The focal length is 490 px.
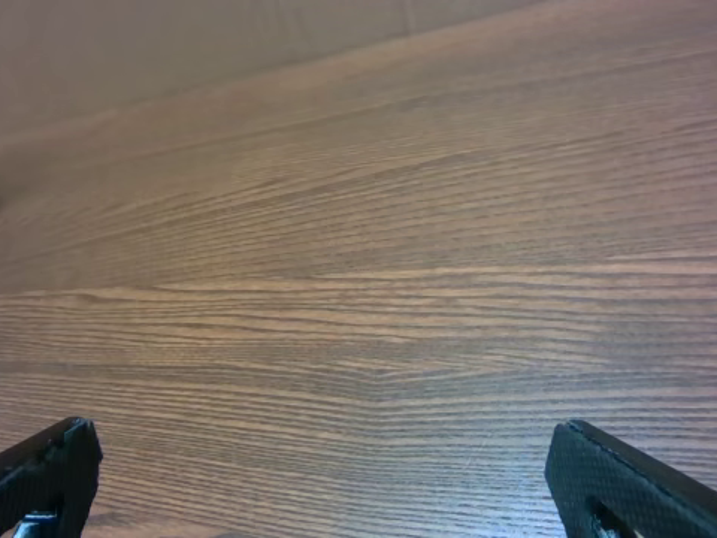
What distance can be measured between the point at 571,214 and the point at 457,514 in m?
0.192

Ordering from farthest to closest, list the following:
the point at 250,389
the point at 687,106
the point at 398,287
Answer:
the point at 687,106, the point at 398,287, the point at 250,389

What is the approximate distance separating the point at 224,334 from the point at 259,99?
34.8 cm

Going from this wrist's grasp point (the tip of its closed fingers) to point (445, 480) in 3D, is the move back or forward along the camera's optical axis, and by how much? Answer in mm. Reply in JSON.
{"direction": "forward", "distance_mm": 125}

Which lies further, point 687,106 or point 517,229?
point 687,106

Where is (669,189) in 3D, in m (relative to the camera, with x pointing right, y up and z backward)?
(0.185, 0.048, -0.301)

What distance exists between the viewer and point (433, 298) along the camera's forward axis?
29.3 centimetres

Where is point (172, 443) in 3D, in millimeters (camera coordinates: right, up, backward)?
(-107, -100, -270)

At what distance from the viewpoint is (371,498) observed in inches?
8.75

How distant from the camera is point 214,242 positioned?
1.284 ft

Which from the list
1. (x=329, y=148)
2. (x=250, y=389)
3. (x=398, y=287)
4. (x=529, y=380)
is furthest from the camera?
(x=329, y=148)

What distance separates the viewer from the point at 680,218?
283 mm

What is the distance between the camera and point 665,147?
1.071 feet

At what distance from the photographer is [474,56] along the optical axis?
48.9 cm

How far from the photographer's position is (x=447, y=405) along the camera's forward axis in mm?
244

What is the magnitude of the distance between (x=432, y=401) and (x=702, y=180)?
0.691 feet

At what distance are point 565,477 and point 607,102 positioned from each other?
1.180 feet

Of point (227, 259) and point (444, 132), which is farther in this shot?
point (444, 132)

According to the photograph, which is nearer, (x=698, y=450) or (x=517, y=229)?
(x=698, y=450)

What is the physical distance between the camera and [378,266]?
1.058 feet

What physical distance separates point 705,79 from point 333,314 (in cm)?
31.5

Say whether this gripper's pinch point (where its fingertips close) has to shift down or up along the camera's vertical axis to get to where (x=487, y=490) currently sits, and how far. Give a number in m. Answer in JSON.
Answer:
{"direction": "down", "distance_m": 0.061}

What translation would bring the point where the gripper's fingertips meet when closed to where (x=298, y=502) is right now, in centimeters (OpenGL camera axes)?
(-2.2, -7.7, -13.5)

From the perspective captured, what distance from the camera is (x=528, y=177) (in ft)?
1.123

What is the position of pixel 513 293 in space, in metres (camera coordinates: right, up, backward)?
(0.086, -0.014, -0.279)

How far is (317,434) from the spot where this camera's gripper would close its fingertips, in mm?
165

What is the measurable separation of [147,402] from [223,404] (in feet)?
0.184
